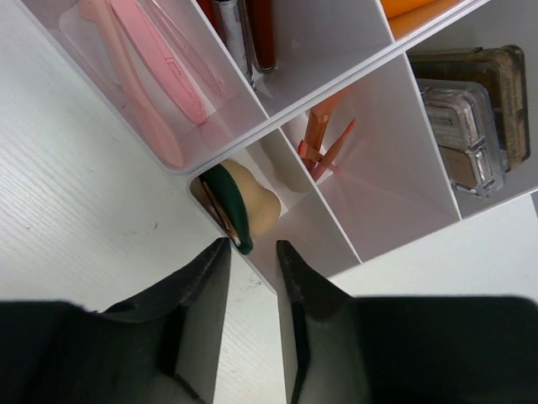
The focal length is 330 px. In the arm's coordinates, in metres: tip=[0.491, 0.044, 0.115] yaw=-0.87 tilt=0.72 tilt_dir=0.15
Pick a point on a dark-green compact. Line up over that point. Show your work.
Dark-green compact: at (229, 206)
Where the gripper would land: (242, 233)
Gap right in the picture ≈ -0.006 m
Gap up in the picture ≈ 0.014 m
Picture right, in the arm's axes = (cos(yaw), sin(yaw)) = (cos(-0.87), sin(-0.87)) = (0.645, -0.764)
Picture up, in the arm's axes = (-sin(yaw), cos(yaw)) = (0.764, 0.645)
Move = gap right * picture right + gap up * picture up = -0.006 * (0.645, -0.764) + 0.014 * (0.764, 0.645) = (0.007, 0.014) m
New position = tip + move = (0.491, 0.044) + (0.007, 0.014) = (0.498, 0.058) m
Length of the move = sqrt(0.007^2 + 0.014^2) = 0.016 m
Lined up before moving (within 0.02 m)? 0.016 < 0.02, so yes
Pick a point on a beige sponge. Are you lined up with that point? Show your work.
Beige sponge: at (260, 206)
Where the gripper would land: (242, 233)
Gap right in the picture ≈ 0.026 m
Gap up in the picture ≈ 0.000 m
Picture right, in the arm's axes = (cos(yaw), sin(yaw)) = (cos(-0.87), sin(-0.87)) = (0.645, -0.764)
Picture up, in the arm's axes = (-sin(yaw), cos(yaw)) = (0.764, 0.645)
Move = gap right * picture right + gap up * picture up = 0.026 * (0.645, -0.764) + 0.000 * (0.764, 0.645) = (0.017, -0.020) m
New position = tip + move = (0.491, 0.044) + (0.017, -0.020) = (0.508, 0.024) m
Length of the move = sqrt(0.017^2 + (-0.020)^2) = 0.026 m
Lined up (within 0.02 m)? 0.026 >= 0.02, so no
